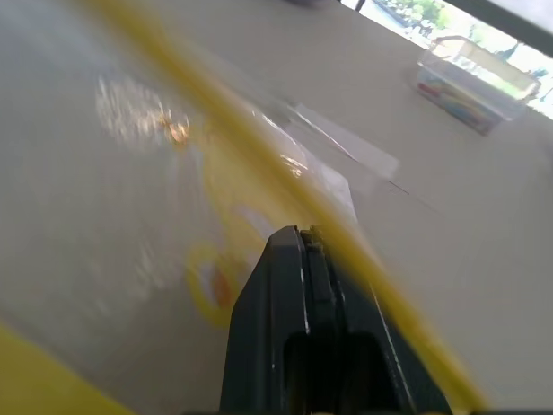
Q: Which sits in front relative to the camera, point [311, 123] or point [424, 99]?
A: Pretty sure it's point [311, 123].
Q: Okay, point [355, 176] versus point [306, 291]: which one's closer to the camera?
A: Point [306, 291] is in front.
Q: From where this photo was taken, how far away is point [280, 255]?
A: Its depth is about 7.4 centimetres.
